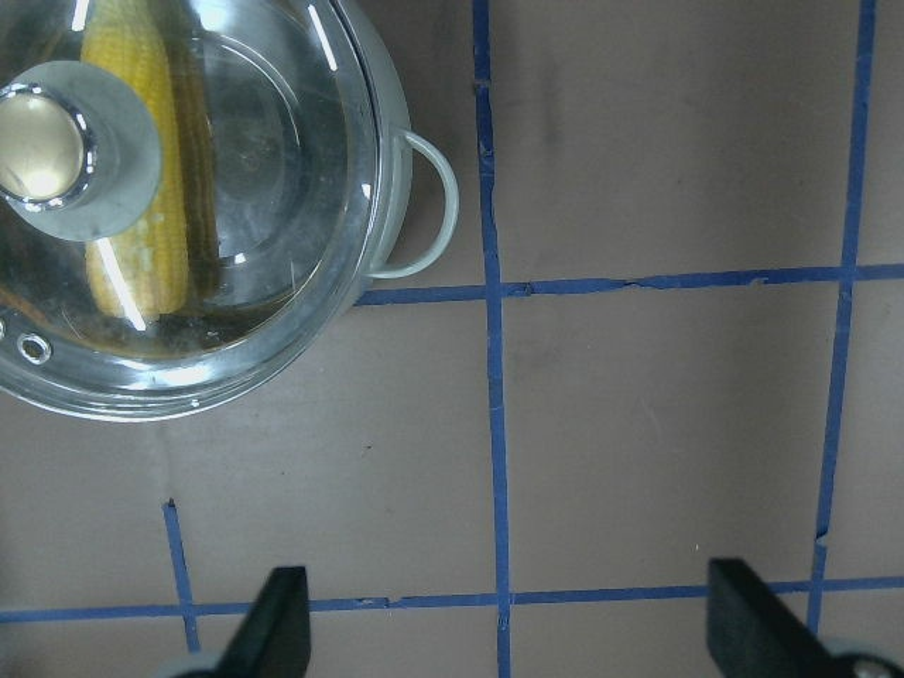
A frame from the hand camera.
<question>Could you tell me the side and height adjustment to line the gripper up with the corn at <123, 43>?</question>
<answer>Left by 0.181 m and up by 0.192 m</answer>
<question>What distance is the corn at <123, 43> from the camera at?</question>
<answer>0.330 m</answer>
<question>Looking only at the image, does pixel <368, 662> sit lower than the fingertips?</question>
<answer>Yes</answer>
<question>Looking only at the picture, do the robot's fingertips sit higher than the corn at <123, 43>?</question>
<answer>No</answer>
